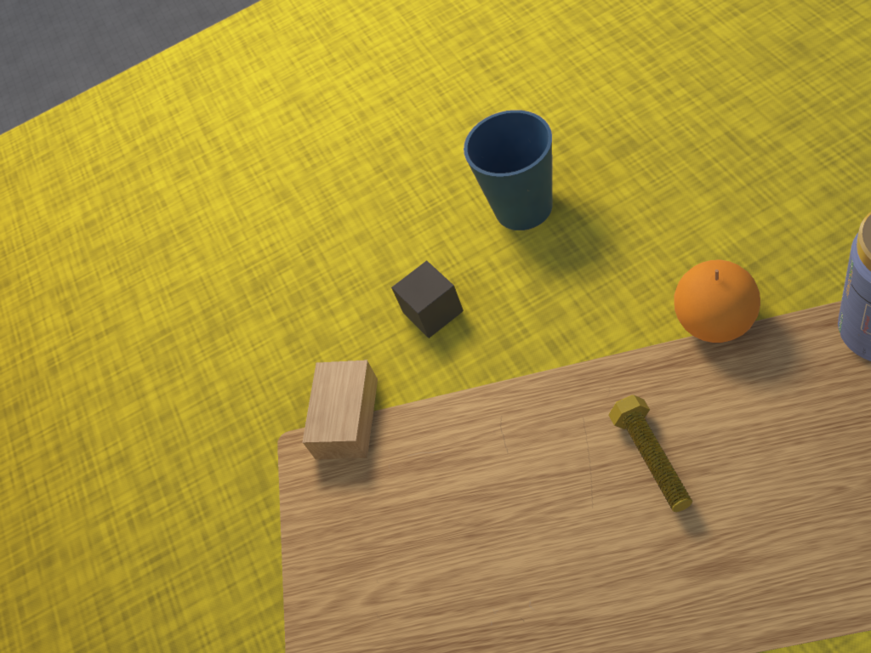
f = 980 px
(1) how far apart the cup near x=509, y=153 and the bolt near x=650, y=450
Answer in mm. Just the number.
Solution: 297
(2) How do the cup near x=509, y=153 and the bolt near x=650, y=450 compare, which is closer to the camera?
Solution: bolt
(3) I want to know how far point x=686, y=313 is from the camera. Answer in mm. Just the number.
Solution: 719
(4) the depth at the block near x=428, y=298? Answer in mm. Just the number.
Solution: 786
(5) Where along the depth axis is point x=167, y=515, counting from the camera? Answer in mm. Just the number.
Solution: 776
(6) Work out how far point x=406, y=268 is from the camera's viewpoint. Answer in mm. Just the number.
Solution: 858
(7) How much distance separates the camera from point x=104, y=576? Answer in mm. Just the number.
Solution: 759
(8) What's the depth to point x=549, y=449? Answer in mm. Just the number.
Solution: 730
